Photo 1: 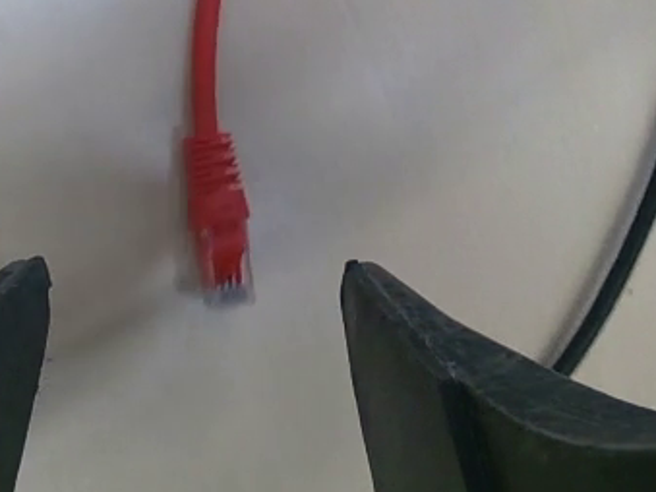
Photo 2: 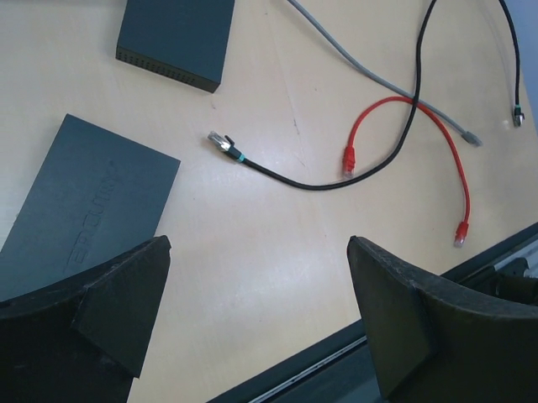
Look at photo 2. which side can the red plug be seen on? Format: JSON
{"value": "right"}

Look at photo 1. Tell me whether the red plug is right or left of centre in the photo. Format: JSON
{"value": "left"}

